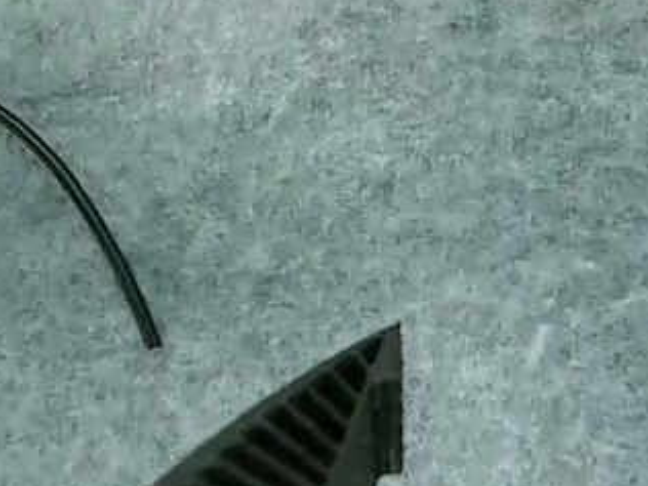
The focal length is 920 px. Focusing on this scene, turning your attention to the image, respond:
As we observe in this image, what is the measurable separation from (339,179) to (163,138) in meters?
0.043

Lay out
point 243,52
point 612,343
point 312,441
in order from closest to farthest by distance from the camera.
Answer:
point 312,441
point 612,343
point 243,52

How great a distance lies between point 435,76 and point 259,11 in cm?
4.4

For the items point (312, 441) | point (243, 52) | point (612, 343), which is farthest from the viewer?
point (243, 52)

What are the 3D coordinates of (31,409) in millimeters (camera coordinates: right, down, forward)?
(-65, 37, 221)

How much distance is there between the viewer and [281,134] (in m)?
0.209

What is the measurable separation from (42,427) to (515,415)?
4.18 inches

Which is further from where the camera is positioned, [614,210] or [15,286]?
[15,286]

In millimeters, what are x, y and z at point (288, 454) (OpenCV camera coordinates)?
(-4, 24, 107)

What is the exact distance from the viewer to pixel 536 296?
0.191m

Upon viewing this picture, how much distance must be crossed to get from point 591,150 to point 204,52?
3.56 inches

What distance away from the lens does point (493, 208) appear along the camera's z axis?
19.4 cm

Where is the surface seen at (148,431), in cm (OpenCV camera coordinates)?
(-3.8, 4.1, 21.2)

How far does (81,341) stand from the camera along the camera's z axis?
0.219 m

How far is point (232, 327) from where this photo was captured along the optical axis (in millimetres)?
209

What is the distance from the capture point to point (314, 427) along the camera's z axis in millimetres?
112

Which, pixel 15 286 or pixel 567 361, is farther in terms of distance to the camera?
pixel 15 286

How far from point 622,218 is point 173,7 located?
112 millimetres

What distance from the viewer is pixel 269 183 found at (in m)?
0.209

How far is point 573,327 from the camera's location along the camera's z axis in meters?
0.188

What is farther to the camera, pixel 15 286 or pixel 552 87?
pixel 15 286

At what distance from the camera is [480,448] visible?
0.629ft
